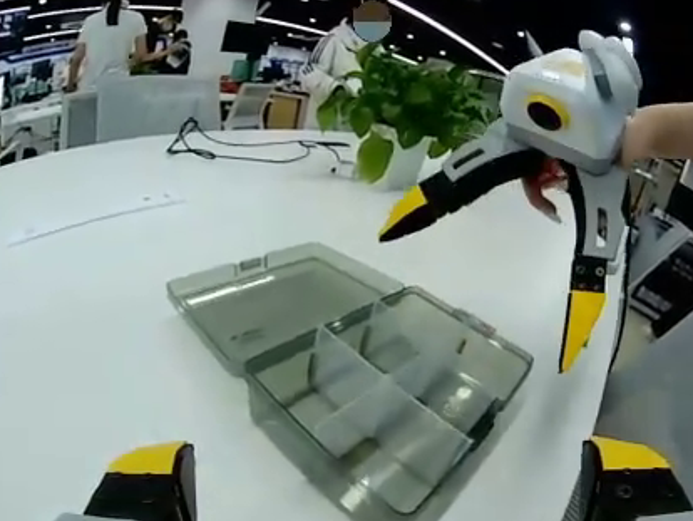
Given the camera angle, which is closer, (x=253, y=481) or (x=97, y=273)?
(x=253, y=481)

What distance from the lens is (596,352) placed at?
31.9 centimetres

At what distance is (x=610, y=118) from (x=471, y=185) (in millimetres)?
110

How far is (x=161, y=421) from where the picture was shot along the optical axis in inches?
7.02

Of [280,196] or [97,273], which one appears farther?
[280,196]

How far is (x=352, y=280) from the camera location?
0.32 metres

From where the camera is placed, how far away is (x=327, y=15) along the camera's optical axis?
4.63 meters

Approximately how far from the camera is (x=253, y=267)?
0.994ft

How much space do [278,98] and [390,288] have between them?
4.38 m

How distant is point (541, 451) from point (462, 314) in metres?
0.12

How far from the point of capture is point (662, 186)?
11.494 ft

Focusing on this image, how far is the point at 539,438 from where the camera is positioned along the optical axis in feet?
0.69

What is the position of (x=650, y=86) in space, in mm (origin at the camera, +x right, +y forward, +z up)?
(4049, 3076, 2593)

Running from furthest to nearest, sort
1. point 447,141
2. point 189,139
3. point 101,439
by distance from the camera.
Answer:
point 189,139 → point 447,141 → point 101,439

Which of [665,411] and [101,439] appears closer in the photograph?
[101,439]

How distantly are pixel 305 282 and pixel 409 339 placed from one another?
10.0cm

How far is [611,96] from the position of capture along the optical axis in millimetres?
140

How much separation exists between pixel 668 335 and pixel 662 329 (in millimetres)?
2532

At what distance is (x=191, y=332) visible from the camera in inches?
10.02

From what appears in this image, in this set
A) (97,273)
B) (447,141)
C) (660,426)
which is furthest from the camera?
(447,141)

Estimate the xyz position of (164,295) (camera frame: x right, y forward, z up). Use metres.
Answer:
(-0.164, 0.287, -0.028)

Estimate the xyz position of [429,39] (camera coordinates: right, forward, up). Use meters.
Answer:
(1.184, 4.681, 3.515)

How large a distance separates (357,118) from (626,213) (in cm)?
55.3
